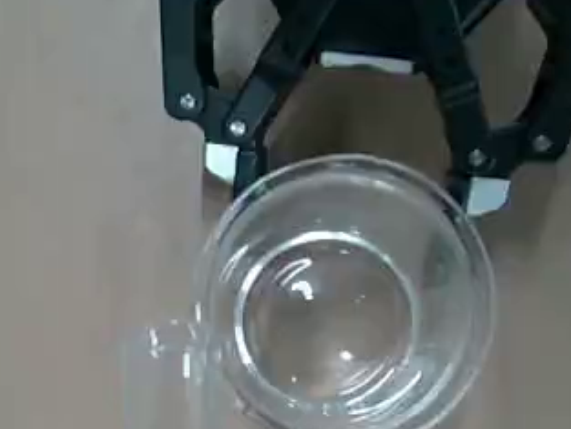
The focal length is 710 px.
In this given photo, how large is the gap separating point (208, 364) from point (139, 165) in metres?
0.15

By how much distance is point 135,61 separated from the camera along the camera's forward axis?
301 mm

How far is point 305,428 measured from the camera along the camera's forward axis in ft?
0.59

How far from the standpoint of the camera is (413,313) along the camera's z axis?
269 millimetres

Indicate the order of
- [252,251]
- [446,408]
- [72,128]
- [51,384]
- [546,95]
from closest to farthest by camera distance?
[446,408] → [252,251] → [546,95] → [51,384] → [72,128]

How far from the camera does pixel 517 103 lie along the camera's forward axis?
29.7cm

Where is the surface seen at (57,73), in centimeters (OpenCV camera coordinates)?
(-9.6, -5.9, 30.0)

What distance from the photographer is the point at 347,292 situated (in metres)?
0.27

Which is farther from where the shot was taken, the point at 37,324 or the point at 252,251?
the point at 37,324

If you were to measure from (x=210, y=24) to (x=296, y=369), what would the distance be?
5.06 inches

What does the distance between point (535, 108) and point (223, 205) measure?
120 millimetres

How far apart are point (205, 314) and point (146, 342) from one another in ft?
0.25

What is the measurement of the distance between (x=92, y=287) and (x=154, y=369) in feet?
0.47

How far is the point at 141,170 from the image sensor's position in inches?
11.47

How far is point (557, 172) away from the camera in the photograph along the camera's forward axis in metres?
0.29

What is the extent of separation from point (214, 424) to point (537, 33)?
8.87 inches

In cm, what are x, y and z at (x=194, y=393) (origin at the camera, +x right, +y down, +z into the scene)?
(-1.9, 3.8, 14.4)

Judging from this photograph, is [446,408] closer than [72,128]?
Yes

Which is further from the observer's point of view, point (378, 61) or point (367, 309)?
point (367, 309)

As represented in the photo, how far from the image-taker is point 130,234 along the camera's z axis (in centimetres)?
28.6

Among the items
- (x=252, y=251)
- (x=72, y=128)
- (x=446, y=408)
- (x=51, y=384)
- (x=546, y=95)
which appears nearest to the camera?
(x=446, y=408)

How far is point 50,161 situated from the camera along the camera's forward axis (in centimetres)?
29.2

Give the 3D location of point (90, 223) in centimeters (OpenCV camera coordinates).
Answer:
(-8.0, 0.4, 28.7)
